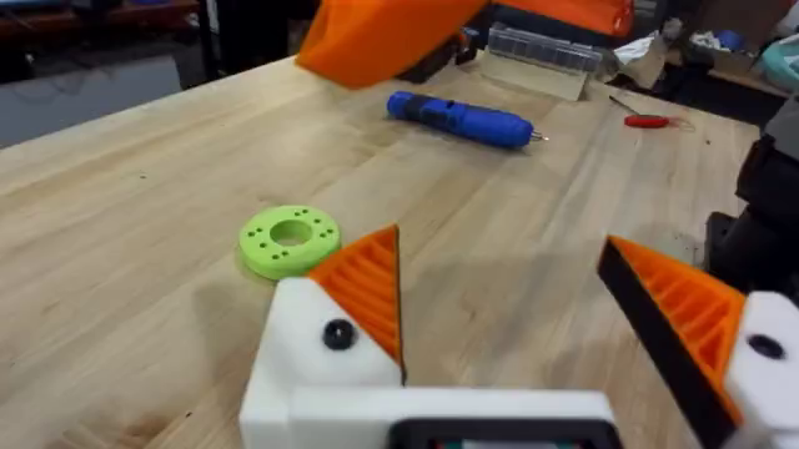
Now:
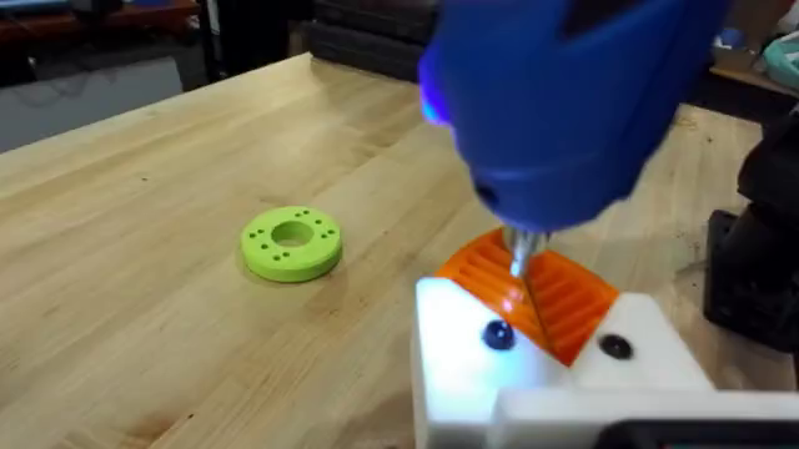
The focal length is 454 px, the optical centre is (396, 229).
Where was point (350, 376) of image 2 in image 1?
hidden
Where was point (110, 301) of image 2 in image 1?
[108, 298]
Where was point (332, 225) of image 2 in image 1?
[331, 224]
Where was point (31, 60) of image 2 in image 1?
[29, 57]
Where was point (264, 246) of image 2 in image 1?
[262, 244]
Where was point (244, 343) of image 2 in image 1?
[242, 342]
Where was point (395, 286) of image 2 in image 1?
hidden
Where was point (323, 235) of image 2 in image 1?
[322, 234]
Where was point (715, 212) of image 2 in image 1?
[713, 214]
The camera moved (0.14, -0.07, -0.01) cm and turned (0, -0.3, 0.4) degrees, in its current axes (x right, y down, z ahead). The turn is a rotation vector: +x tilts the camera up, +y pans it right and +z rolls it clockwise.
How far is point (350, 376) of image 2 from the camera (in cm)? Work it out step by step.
Same point in image 1: hidden, so can't triangulate
Depth ≈ 32.4 cm
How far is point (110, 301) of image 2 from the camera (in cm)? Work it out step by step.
Same point in image 1: (108, 298)
Lens distortion: small
With the camera's turn undone = (108, 298) rotated by (0, 0.3, -0.4) degrees = (112, 300)
Disparity in x = 112 - 110 = 2 px, too small to triangulate
Depth ≈ 35.6 cm
